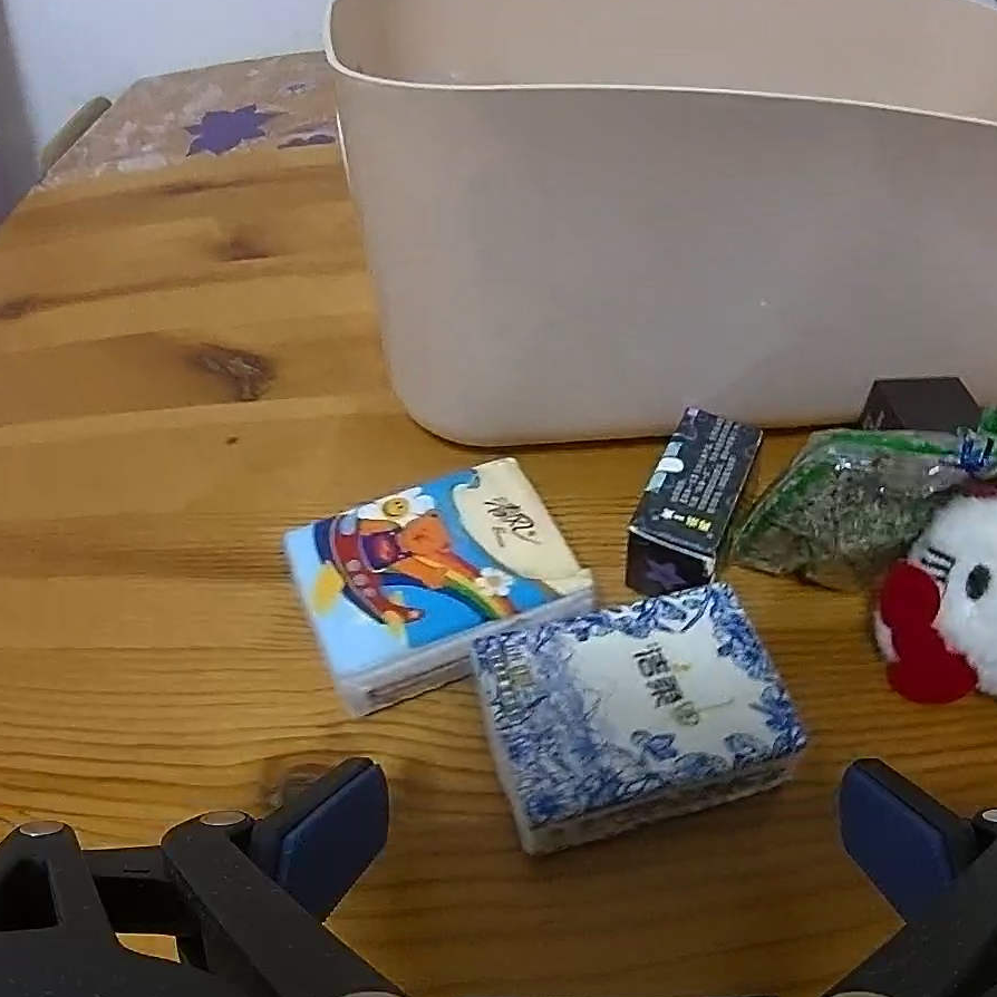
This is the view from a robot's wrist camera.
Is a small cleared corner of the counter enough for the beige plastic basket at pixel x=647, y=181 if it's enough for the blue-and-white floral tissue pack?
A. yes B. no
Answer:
B.
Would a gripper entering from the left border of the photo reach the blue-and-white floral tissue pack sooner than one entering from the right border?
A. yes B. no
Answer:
B.
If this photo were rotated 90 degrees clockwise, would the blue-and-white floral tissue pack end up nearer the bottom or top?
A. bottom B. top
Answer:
A.
